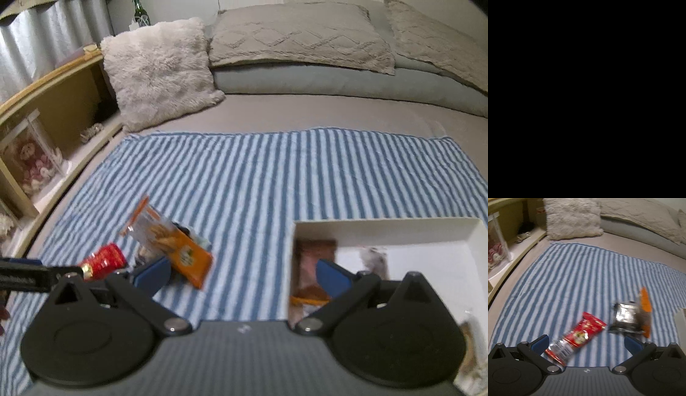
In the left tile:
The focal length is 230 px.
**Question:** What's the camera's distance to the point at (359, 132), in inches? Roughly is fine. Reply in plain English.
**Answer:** The point at (359, 132) is at a depth of 18 in.

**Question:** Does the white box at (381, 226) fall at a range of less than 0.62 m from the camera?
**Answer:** yep

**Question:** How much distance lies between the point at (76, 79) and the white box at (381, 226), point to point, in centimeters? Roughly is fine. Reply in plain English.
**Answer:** Taking depth into account, the point at (76, 79) and the white box at (381, 226) are 107 cm apart.

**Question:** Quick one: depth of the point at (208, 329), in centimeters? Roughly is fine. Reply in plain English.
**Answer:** Measured from the camera, the point at (208, 329) is 6 cm away.

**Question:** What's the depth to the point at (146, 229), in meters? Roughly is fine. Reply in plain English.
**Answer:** In this image, the depth of the point at (146, 229) is roughly 0.24 m.

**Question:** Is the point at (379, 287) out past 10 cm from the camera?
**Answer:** nope

